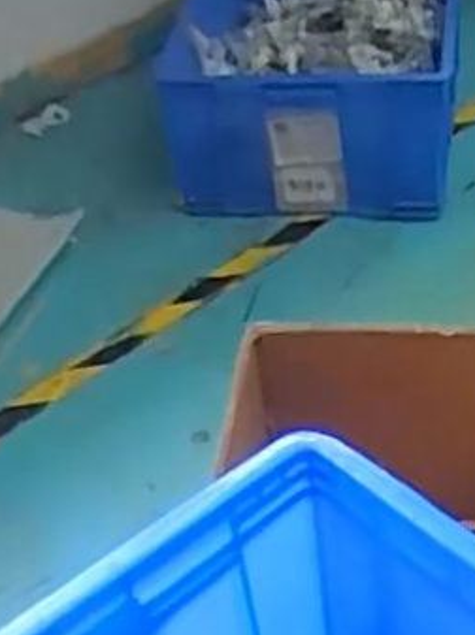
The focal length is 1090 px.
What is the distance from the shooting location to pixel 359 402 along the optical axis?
1.012 meters

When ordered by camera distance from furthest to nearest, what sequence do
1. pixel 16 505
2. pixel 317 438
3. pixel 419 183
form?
pixel 419 183 > pixel 16 505 > pixel 317 438

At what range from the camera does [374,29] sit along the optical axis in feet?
5.549

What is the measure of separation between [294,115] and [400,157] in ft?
0.522

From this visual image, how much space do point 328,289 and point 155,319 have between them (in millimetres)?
251

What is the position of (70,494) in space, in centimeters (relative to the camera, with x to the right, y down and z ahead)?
(-19.8, 21.2, 131.2)

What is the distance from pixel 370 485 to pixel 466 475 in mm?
434

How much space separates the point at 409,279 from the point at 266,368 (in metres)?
0.592

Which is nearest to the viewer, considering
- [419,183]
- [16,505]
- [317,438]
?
[317,438]

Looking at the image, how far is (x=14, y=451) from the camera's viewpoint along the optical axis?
1.328 m

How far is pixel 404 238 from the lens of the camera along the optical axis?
5.245 feet

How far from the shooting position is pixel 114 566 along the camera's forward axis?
0.610m

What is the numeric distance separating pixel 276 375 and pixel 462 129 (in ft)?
2.937

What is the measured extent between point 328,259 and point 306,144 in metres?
0.164

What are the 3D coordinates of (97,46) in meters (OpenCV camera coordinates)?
(-0.239, -0.464, 1.965)

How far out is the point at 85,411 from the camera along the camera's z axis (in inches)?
53.91

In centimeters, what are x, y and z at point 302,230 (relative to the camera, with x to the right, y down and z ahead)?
(9.7, -12.6, 162.9)

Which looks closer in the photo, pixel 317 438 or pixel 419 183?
pixel 317 438

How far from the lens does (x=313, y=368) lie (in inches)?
39.19

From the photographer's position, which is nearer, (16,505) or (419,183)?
(16,505)

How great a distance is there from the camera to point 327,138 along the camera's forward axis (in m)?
1.563

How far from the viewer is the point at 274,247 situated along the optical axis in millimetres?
1567
